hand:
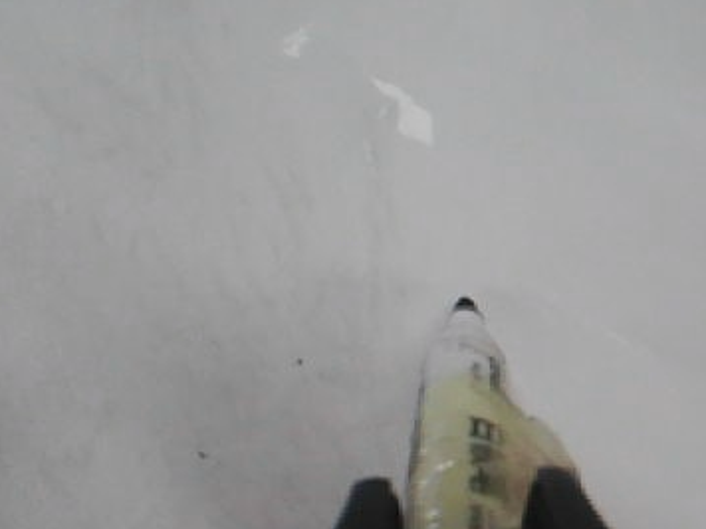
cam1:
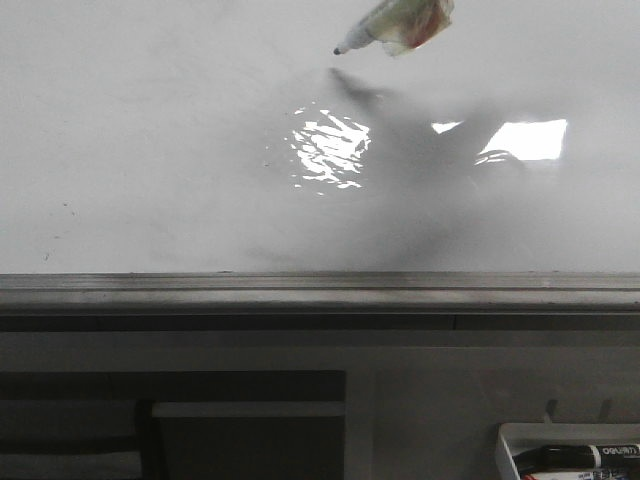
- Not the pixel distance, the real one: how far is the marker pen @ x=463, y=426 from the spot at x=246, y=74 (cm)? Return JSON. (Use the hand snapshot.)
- {"value_cm": 14.7}
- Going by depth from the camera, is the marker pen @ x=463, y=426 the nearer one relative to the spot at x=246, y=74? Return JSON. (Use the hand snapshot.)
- {"value": true}
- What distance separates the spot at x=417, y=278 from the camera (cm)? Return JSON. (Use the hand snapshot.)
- {"value_cm": 21.5}
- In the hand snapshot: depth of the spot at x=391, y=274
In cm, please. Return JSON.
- {"value_cm": 21.9}
